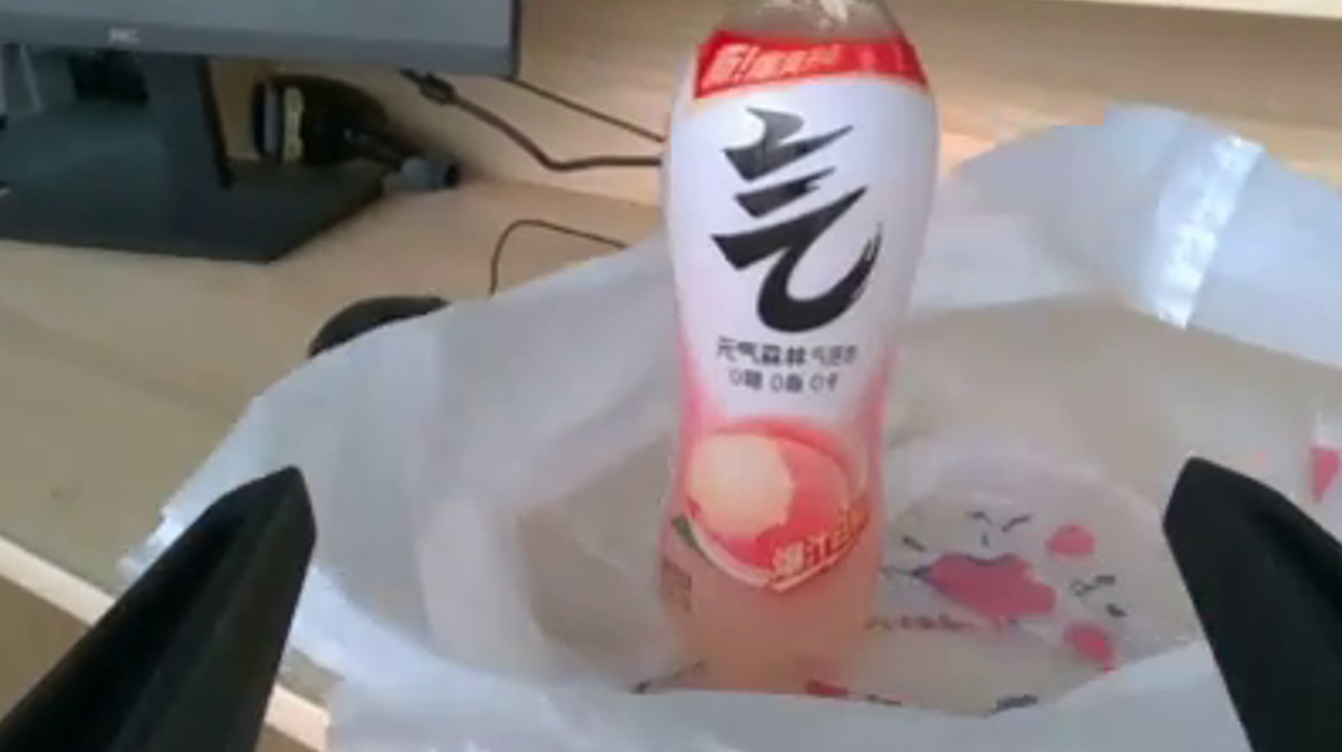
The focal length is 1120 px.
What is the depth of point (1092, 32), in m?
0.555
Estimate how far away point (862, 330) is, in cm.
25.5
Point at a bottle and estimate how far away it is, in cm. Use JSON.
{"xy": [801, 143], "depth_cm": 22.8}
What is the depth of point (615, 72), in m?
0.699
